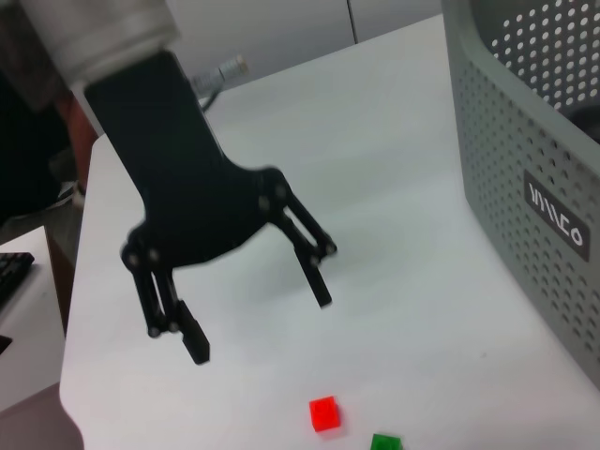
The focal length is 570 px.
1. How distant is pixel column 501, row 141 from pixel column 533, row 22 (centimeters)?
roughly 14.0 cm
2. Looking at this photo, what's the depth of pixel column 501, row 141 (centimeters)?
About 31.2 cm from the camera.
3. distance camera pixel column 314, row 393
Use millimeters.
Its depth is about 357 mm.
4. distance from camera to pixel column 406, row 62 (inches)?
Its depth is about 24.7 in.
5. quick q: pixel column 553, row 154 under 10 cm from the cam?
nope
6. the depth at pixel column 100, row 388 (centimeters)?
That's 40.7 cm.
